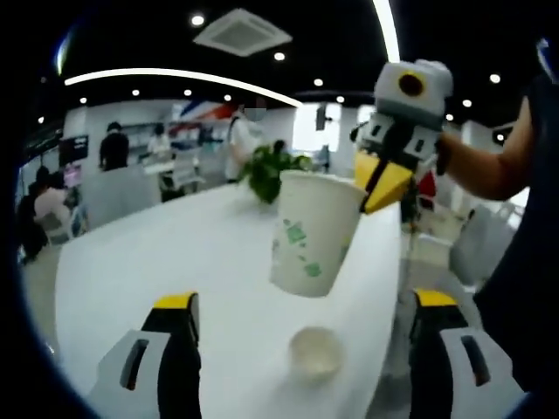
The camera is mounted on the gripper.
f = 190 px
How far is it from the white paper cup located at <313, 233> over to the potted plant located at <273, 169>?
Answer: approximately 65.9 cm
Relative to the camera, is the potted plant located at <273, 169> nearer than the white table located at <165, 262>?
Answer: nope
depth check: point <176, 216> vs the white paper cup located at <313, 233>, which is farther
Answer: point <176, 216>
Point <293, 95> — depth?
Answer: approximately 469.1 cm
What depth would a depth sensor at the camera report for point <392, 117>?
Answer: approximately 16.1 cm
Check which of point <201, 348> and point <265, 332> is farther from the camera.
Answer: point <265, 332>
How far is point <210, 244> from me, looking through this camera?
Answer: approximately 57.4 cm
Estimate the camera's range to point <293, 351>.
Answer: approximately 18.4 cm
